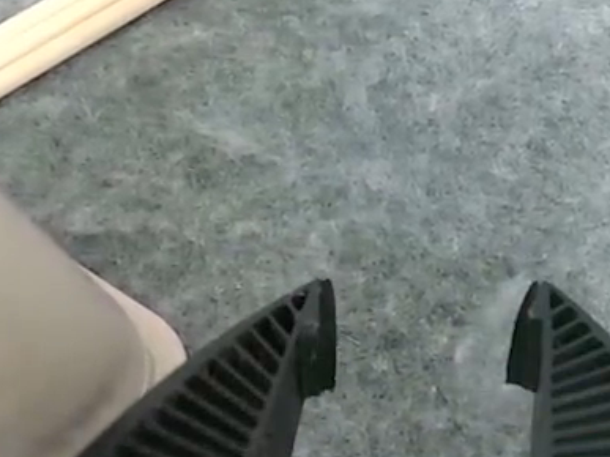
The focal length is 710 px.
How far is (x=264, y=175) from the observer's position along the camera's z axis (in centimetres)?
18.2

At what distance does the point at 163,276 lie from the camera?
0.175m

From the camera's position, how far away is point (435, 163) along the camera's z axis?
0.184 m

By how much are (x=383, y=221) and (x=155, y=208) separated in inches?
2.22

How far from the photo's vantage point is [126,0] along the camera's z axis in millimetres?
188

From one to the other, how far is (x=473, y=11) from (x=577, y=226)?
6.7cm

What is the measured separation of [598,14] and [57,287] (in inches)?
6.85

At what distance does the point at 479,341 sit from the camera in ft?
0.565

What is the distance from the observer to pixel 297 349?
0.116 meters

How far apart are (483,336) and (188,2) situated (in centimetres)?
11.7

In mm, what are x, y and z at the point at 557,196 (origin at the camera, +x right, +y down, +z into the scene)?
(66, -8, 183)

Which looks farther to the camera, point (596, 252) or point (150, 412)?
point (596, 252)

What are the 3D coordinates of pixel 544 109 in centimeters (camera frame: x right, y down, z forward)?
(6.5, -3.2, 18.9)

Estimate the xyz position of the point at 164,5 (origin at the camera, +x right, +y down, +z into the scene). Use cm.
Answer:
(-3.8, -6.0, 19.3)

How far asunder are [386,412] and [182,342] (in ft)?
0.164

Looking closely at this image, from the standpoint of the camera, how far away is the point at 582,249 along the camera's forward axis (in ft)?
0.589

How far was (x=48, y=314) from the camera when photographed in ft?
0.261

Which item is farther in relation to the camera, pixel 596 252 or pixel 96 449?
pixel 596 252

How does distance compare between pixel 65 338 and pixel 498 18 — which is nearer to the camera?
pixel 65 338

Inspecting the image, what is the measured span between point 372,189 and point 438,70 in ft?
0.130

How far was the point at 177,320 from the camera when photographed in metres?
0.172
